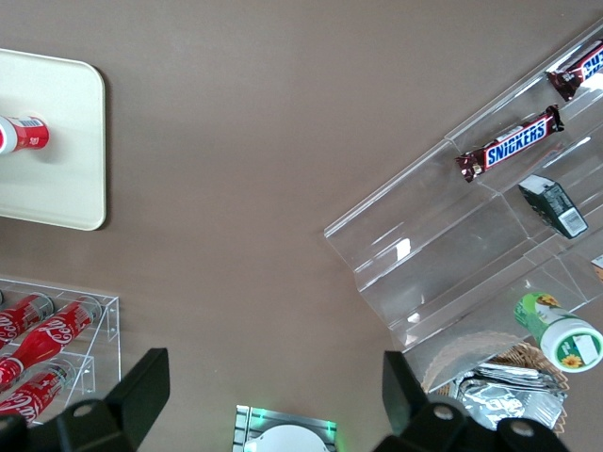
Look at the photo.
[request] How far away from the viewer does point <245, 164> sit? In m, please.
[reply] 0.578
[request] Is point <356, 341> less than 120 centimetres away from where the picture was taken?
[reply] yes
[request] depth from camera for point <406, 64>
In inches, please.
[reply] 20.5
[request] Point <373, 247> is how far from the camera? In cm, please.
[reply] 59.8
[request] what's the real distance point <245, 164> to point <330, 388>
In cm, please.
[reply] 43.9
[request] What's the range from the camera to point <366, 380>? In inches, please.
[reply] 27.2
